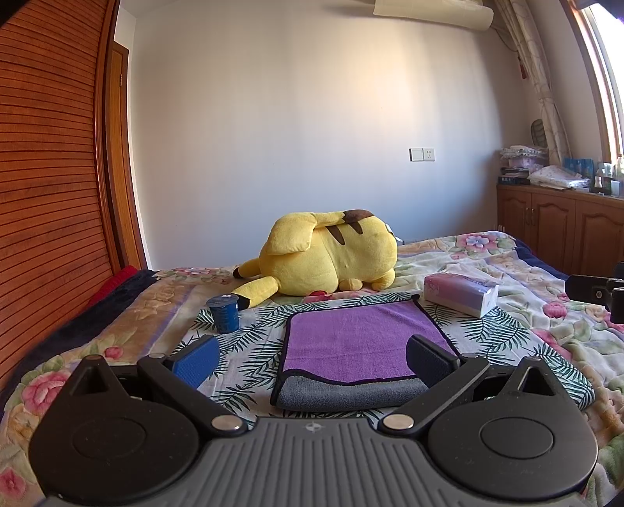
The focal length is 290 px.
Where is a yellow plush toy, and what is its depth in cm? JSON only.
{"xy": [311, 252], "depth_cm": 74.8}
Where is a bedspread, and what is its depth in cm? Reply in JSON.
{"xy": [156, 331], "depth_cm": 58.5}
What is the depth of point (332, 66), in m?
1.469
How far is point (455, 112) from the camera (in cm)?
154.3
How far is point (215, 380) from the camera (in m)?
0.416
